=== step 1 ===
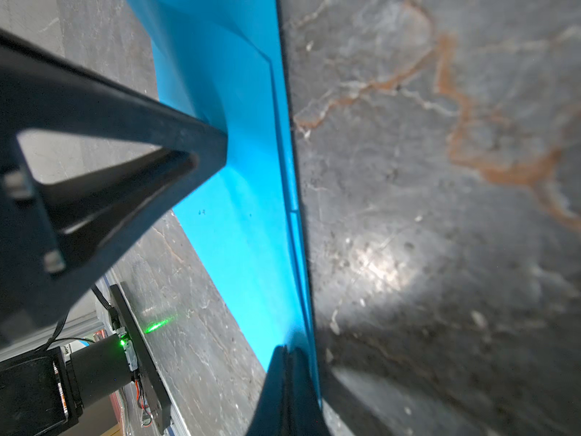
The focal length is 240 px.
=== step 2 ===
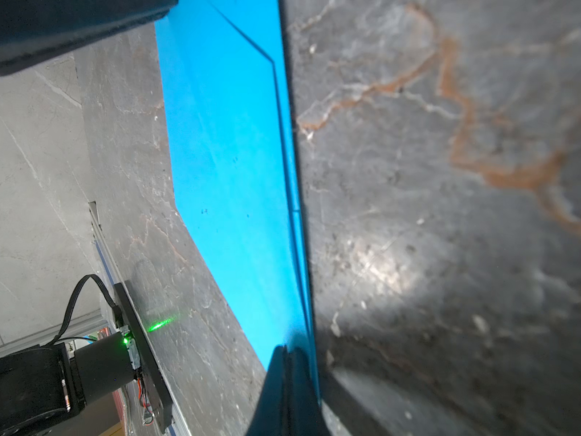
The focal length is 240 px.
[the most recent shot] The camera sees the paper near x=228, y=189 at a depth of 10.8 cm.
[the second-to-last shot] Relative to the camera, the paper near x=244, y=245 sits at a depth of 10.5 cm.
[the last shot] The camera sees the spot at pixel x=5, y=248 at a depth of 44.2 cm.
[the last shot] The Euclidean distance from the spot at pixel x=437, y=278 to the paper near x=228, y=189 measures 8.4 cm.
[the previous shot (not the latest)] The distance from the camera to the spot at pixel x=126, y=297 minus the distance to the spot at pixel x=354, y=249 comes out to 26.7 cm.
